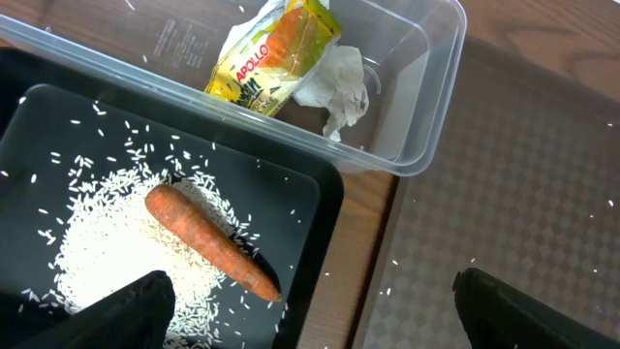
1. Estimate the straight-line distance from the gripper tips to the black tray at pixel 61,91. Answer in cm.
about 26.9 cm
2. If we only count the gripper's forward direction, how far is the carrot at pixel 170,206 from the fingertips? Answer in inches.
about 4.8 in
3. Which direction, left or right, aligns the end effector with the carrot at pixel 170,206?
left
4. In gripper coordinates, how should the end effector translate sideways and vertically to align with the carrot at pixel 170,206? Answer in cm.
left by 10.1 cm, down by 4.8 cm
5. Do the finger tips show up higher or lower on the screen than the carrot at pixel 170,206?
lower
